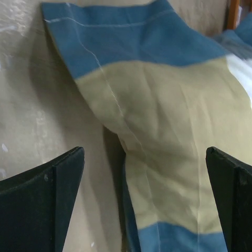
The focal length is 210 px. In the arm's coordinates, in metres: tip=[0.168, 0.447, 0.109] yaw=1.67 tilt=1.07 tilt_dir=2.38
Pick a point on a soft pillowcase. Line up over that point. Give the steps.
Soft pillowcase: at (174, 105)
Going straight down, the gripper lands at: (66, 129)
Offset right in the picture ≈ 0.030 m
Offset up in the picture ≈ 0.030 m
Picture right, in the arm's axes = (cos(yaw), sin(yaw)) = (cos(1.67), sin(1.67)) = (-0.099, 0.995)
Picture up, in the arm's axes = (-sin(yaw), cos(yaw)) = (-0.995, -0.099)
Move = offset right × picture right + offset up × picture up = 0.030 × (-0.099, 0.995) + 0.030 × (-0.995, -0.099) = (-0.033, 0.027) m
New position = tip + move = (0.168, 0.447) + (-0.033, 0.027) = (0.135, 0.474) m
Length of the move = √((-0.033)² + 0.027²) = 0.043 m
Lined up already (within 0.02 m)? 0.043 ≥ 0.02, so no
